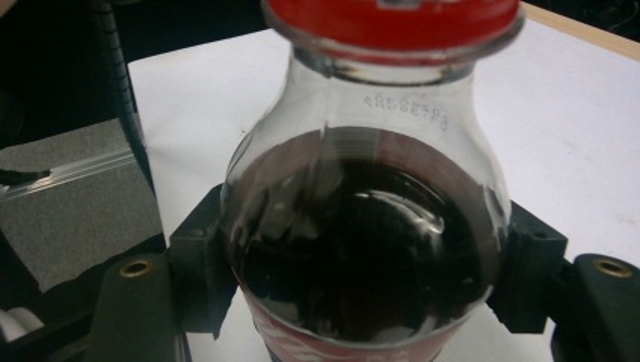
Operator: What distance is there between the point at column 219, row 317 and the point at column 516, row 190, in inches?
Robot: 9.0
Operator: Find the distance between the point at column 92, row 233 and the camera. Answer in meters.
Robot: 1.008
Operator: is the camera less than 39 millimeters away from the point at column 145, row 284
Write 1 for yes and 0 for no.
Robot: 0
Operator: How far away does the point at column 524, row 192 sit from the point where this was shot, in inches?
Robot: 9.2
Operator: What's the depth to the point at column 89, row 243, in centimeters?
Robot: 98.3
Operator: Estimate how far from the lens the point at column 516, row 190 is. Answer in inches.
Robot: 9.3
